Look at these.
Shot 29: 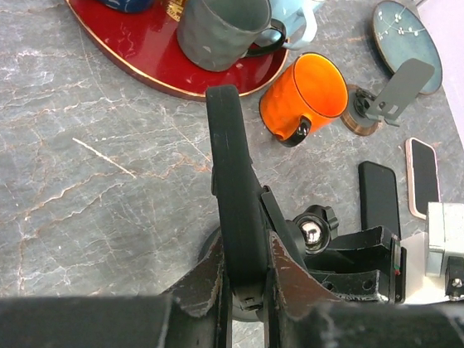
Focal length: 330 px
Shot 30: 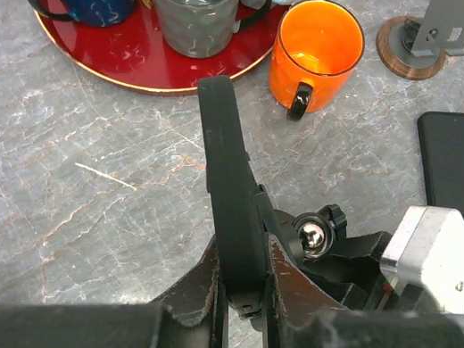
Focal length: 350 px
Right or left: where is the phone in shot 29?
right

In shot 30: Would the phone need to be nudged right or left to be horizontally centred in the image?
left

